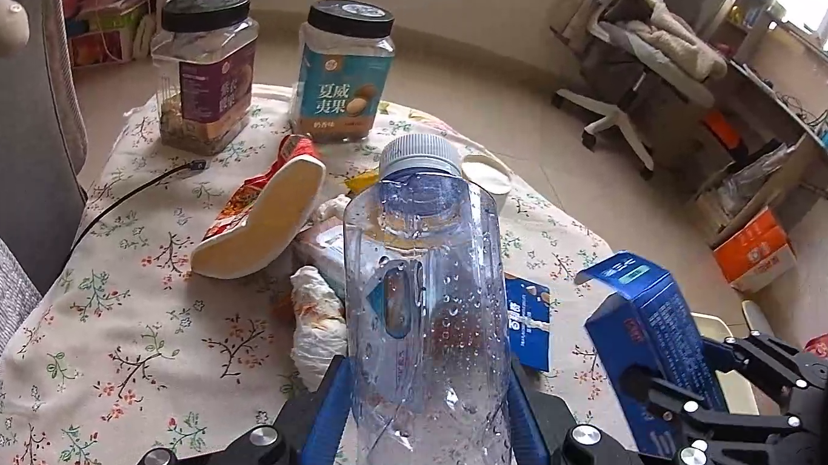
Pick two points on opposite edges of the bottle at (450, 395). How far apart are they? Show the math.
True span ~ 4.4 cm
Edge pixels: (353, 397), (505, 395)
Span in pixels = sqrt((505 - 353)**2 + (397 - 395)**2) = 152 px
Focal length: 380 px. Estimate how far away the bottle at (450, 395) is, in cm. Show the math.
Distance from the camera = focal length * true span / span in pixels = 380 * 4.4 / 152 = 11.0 cm
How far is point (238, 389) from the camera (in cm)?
22.5
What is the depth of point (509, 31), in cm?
138.5
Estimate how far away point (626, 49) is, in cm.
105.7
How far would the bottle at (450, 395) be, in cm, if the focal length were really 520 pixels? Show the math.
Distance from the camera = focal length * true span / span in pixels = 520 * 4.4 / 152 = 15.1 cm
